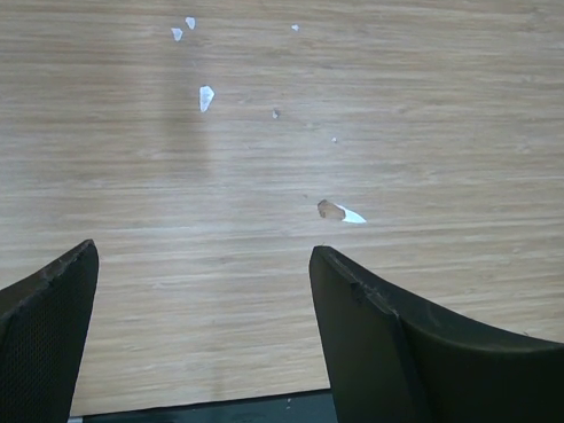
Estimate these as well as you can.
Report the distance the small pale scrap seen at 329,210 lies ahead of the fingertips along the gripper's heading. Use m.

About 0.113 m.

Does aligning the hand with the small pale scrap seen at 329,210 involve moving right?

Yes.

